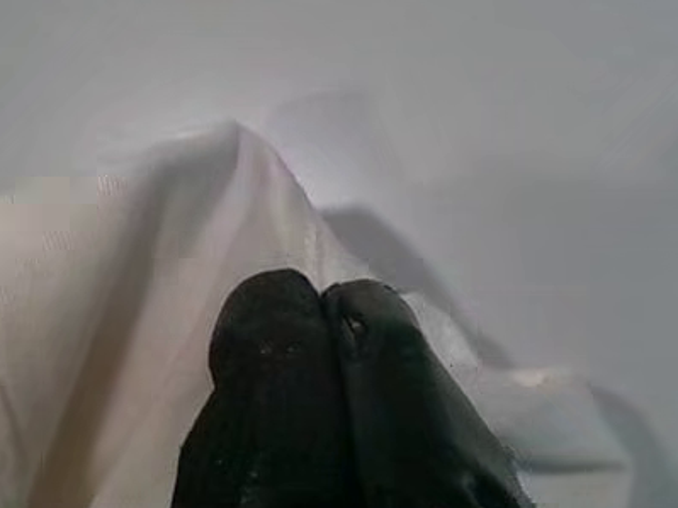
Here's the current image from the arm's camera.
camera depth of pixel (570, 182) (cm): 13.1
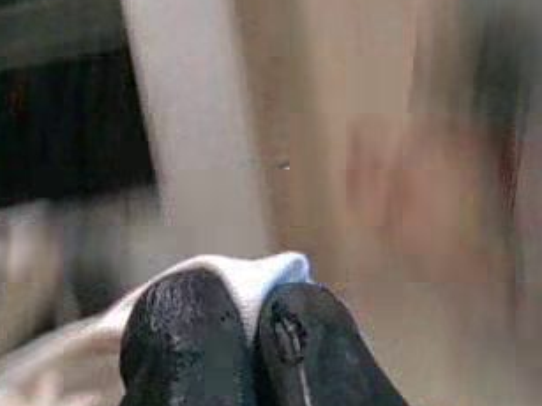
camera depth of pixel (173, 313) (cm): 8.1
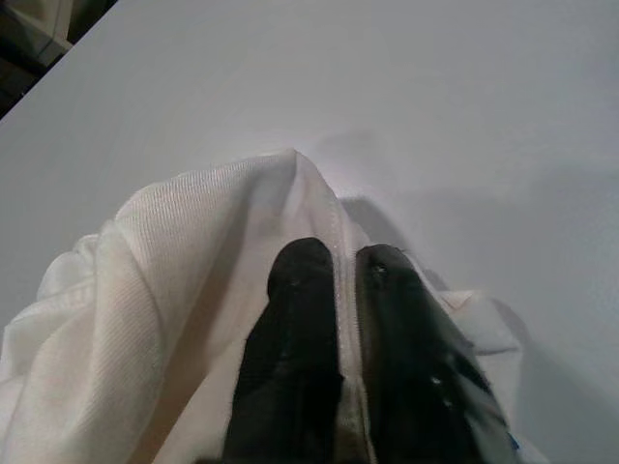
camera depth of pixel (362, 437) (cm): 6.7
